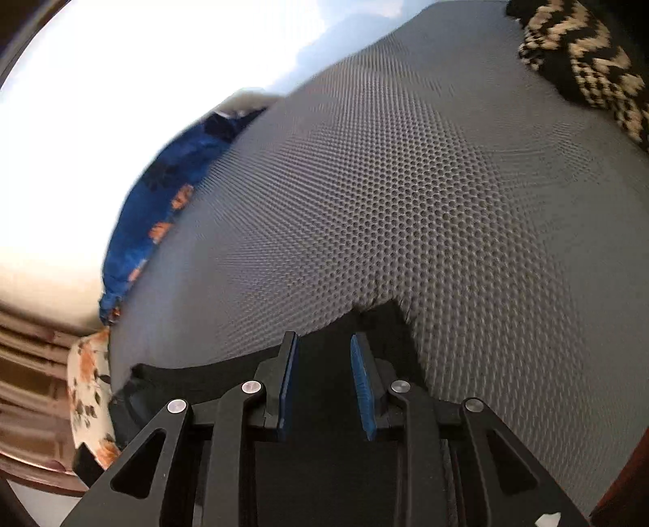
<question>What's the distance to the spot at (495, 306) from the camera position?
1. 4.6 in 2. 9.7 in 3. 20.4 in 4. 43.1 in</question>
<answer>1</answer>
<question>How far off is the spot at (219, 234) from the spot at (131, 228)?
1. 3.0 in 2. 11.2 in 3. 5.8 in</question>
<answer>2</answer>
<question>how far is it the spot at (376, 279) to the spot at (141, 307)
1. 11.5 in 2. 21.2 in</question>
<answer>2</answer>
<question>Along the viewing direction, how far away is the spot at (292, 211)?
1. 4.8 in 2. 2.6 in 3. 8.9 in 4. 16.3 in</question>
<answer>3</answer>
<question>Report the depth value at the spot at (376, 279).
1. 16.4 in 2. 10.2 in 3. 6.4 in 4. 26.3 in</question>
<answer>3</answer>
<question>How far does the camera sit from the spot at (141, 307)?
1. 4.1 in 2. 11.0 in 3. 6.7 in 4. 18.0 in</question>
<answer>4</answer>
